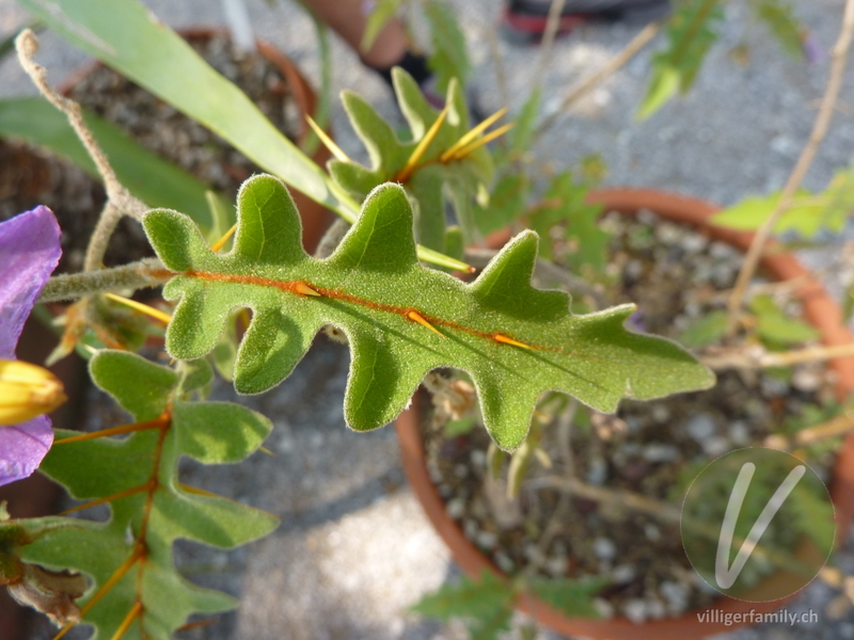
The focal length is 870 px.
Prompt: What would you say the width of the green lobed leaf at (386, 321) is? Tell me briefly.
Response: Maybe 4.0 cm.

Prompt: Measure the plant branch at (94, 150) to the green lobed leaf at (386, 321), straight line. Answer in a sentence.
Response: I get 6.6 cm.

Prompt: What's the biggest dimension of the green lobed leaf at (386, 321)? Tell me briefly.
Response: About 9.4 cm, I think.

